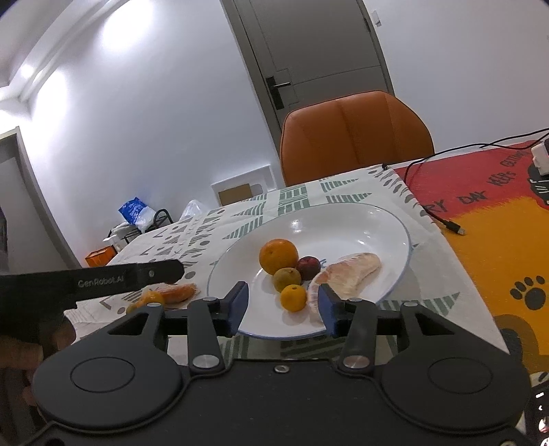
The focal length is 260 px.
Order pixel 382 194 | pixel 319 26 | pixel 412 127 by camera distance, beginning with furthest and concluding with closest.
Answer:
1. pixel 319 26
2. pixel 412 127
3. pixel 382 194

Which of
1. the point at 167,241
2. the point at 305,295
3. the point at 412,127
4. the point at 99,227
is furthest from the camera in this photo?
the point at 99,227

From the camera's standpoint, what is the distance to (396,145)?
0.715 m

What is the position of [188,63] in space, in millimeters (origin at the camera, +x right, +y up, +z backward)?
(-650, 1136, -1441)

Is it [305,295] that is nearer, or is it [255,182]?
[305,295]

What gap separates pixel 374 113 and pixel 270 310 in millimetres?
714

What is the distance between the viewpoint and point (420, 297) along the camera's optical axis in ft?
0.639

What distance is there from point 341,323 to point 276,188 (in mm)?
1731

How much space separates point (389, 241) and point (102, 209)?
255.8cm

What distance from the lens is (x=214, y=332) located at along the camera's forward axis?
71 mm

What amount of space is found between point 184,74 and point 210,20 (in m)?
0.446

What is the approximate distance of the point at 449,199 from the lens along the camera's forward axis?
31.9cm

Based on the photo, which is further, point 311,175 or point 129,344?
point 311,175

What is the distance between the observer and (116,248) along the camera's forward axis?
1.983 meters

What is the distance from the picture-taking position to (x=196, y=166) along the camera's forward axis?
179.5 cm

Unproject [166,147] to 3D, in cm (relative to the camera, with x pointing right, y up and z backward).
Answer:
(-87.7, 59.7, -173.9)

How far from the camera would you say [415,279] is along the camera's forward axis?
21.4 centimetres

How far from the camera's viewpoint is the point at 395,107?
0.685m

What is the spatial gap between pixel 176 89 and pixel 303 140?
1.358 m

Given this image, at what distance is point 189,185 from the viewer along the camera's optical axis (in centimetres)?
186.3

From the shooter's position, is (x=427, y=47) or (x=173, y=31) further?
(x=173, y=31)

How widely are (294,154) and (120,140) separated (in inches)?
69.10

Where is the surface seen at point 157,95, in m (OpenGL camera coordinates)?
(-0.919, 0.968, -1.547)
